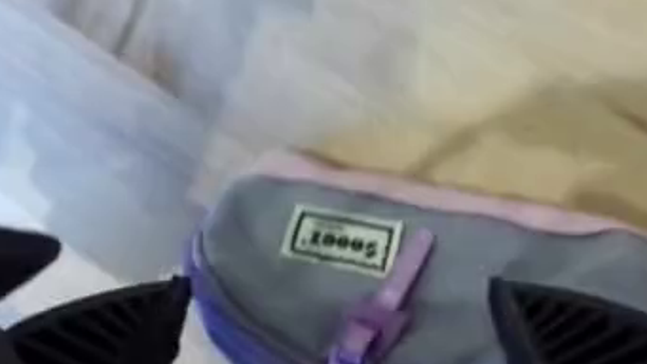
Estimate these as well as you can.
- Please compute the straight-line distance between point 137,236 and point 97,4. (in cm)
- 10.8 cm
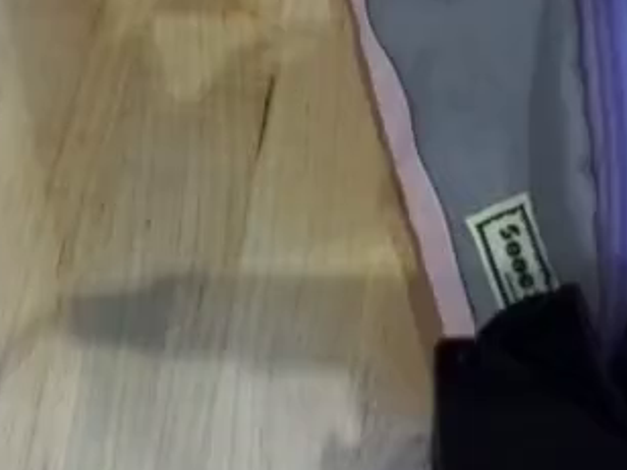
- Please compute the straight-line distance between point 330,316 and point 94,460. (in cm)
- 9.2 cm
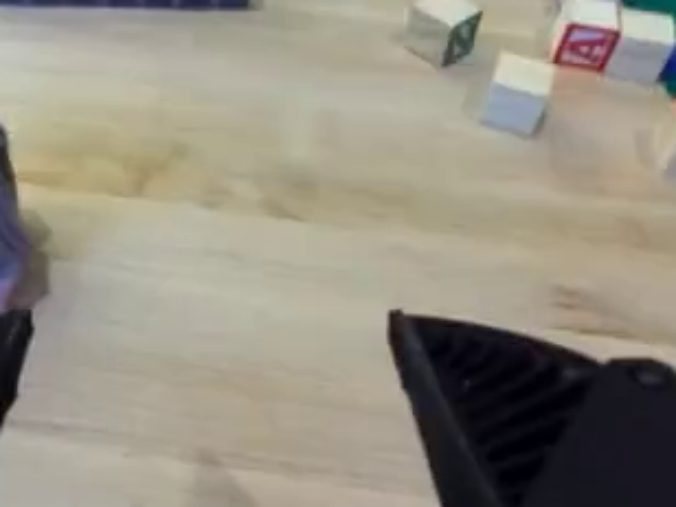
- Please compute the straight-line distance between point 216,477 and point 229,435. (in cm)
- 1.9 cm
